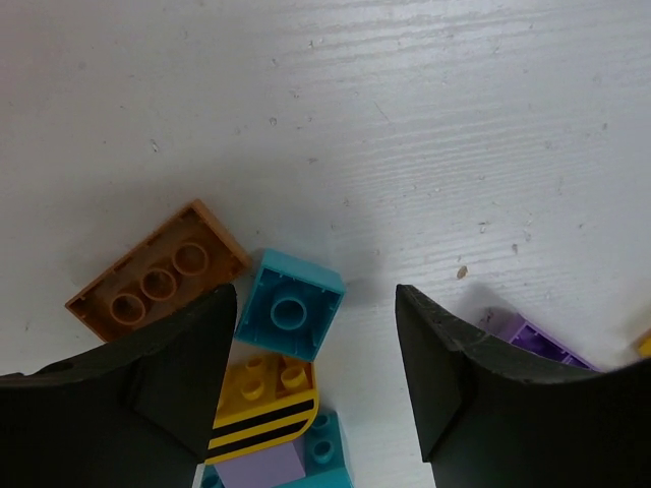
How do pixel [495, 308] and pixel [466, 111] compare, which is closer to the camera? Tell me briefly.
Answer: The closer one is pixel [466, 111].
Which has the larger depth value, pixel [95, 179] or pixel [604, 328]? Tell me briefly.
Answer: It would be pixel [604, 328].
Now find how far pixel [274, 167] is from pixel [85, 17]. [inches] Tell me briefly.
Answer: Estimated: 3.0 inches.
